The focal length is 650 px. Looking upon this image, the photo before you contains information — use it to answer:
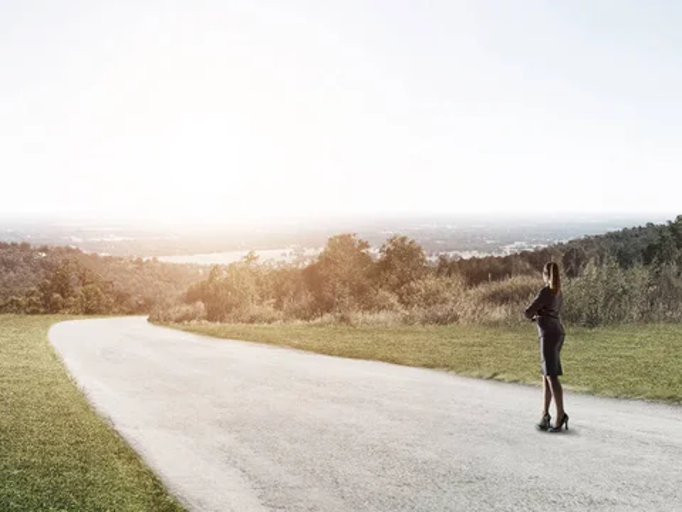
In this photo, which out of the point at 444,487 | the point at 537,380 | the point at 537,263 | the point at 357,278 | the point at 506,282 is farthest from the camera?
the point at 537,263

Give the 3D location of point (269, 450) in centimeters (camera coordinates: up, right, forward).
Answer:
(-250, -92, 830)

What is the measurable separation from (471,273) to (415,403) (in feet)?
93.6

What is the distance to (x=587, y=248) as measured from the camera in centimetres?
4750

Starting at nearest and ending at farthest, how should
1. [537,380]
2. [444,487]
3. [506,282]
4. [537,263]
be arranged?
[444,487] → [537,380] → [506,282] → [537,263]

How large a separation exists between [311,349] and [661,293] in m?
10.2

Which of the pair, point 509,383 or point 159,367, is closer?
point 509,383

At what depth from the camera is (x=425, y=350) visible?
1560cm

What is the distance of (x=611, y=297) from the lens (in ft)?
60.7

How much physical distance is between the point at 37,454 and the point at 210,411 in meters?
2.98

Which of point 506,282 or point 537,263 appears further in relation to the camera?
point 537,263

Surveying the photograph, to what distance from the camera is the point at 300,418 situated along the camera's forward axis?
9784 mm

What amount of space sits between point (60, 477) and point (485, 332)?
1279cm

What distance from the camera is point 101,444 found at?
339 inches

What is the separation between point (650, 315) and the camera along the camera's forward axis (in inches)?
696

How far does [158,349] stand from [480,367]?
10.3 metres

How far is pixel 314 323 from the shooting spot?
23.8 metres

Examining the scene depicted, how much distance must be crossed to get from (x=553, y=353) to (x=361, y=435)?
2.83 meters

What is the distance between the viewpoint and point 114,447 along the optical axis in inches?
336

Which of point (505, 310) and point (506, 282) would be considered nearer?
point (505, 310)

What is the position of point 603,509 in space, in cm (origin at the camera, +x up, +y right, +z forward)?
(-238, 246, 608)

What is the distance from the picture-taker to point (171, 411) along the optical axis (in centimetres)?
1073

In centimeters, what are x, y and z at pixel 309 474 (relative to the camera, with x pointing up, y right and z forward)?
(-248, -36, 734)
